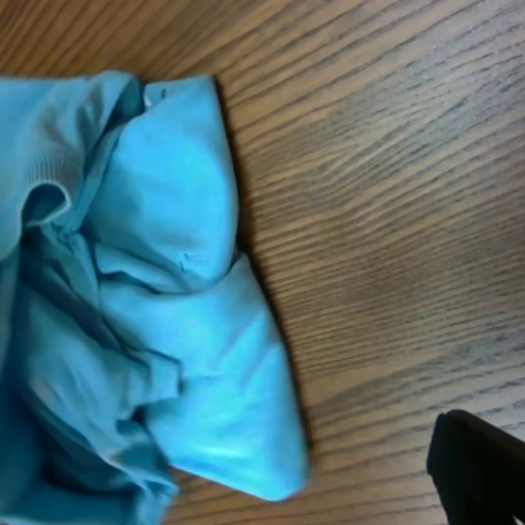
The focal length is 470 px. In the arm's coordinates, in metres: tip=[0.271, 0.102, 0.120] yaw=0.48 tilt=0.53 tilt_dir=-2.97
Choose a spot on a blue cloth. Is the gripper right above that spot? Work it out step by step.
Blue cloth: at (115, 350)
Spot straight below the gripper: (358, 270)
Gap right in the picture ≈ -0.110 m
Gap up in the picture ≈ -0.052 m
Picture right, in the arm's axes = (cos(yaw), sin(yaw)) = (cos(0.48), sin(0.48)) = (0.887, 0.462)
Picture up, in the arm's axes = (-sin(yaw), cos(yaw)) = (-0.462, 0.887)
Move = gap right * picture right + gap up * picture up = -0.110 * (0.887, 0.462) + (-0.052) * (-0.462, 0.887) = (-0.074, -0.097) m
New position = tip + move = (0.271, 0.102) + (-0.074, -0.097) = (0.197, 0.005) m
Distance to move = sqrt((-0.074)^2 + (-0.097)^2) = 0.122 m
Lined up (within 0.02 m)? 0.122 >= 0.02, so no
